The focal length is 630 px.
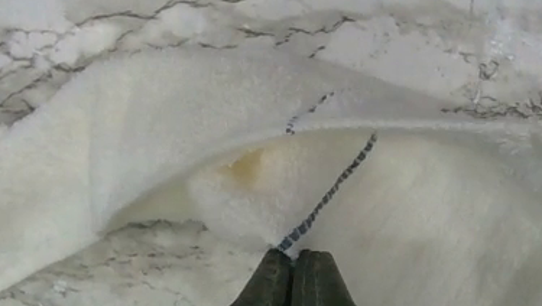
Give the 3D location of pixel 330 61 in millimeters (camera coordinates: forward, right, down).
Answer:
(269, 26, -39)

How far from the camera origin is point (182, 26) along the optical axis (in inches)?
11.06

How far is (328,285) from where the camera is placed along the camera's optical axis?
11.5 cm

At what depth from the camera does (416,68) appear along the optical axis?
10.32 inches

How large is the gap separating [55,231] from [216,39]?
11.1cm

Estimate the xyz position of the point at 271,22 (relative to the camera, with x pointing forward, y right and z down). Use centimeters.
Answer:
(27.3, 0.1, -5.6)

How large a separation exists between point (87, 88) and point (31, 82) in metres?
0.059

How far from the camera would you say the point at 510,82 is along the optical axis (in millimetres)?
255

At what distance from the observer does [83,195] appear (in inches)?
10.76

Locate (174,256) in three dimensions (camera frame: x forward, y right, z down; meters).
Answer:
(0.293, -0.044, 0.048)

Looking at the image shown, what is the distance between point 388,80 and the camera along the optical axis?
264 millimetres

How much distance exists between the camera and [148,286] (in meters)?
0.297

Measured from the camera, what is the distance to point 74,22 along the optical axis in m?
0.291

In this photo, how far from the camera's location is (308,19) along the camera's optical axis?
0.269 m
